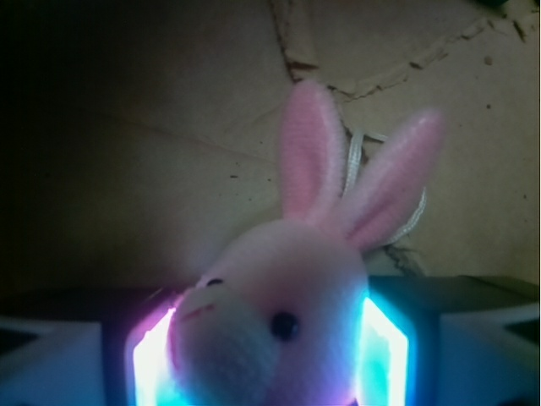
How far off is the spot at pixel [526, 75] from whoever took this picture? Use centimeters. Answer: 8.3cm.
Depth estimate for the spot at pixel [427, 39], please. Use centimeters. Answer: 8.6cm.
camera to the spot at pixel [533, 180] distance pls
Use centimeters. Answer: 8.3cm.
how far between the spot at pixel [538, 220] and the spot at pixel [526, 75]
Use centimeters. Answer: 4.9cm.
